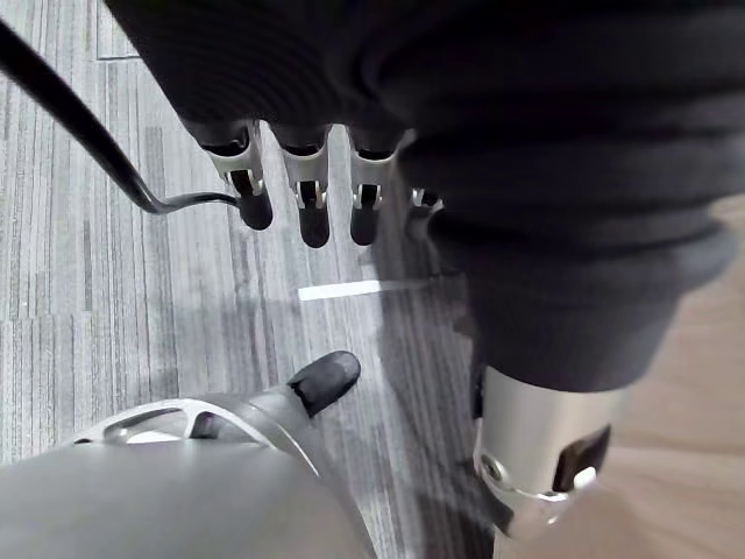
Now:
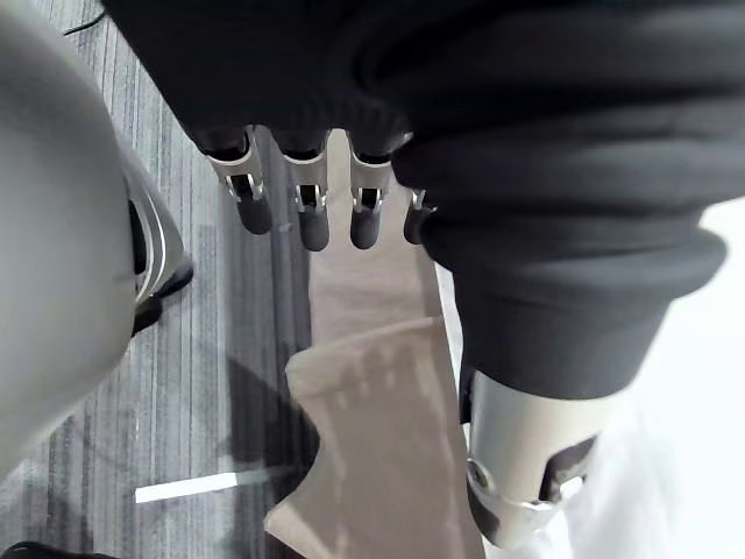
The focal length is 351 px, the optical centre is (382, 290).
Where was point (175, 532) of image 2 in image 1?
[334, 324]
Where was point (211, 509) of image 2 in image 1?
[362, 308]
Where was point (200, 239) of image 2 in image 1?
hidden
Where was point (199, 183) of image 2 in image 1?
hidden
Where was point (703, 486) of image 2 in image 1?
out of view
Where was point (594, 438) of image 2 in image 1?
on the gripper
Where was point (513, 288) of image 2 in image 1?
on the gripper
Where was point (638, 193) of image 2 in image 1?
on the gripper
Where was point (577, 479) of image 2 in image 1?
on the gripper
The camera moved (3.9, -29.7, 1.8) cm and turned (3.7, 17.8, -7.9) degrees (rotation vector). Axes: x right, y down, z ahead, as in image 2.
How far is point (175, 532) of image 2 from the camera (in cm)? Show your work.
In image 1: (334, 324)
Lens distortion: small
Without the rotation = (334, 324) rotated by (-3.7, -17.8, 7.9) degrees = (207, 336)
Parallax in y = 336 - 532 = -196 px
Pixels from centre = 336 - 290 = 46 px
Depth = (focal length * move down - pixels from centre * move ahead) / parallax = (351 * (-29.7) - 46 * 1.8) / (-196) = (-10424.7 - 82.8) / (-196) = -10507.5 / (-196) = 53.6 cm
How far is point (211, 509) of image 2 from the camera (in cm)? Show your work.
In image 1: (362, 308)
Lens distortion: small
Without the rotation = (362, 308) rotated by (-3.7, -17.8, 7.9) degrees = (243, 322)
Parallax in y = 322 - 509 = -187 px
Pixels from centre = 322 - 290 = 32 px
Depth = (focal length * move down - pixels from centre * move ahead) / parallax = (351 * (-29.7) - 32 * 1.8) / (-187) = (-10424.7 - 57.6) / (-187) = -10482.3 / (-187) = 56.1 cm
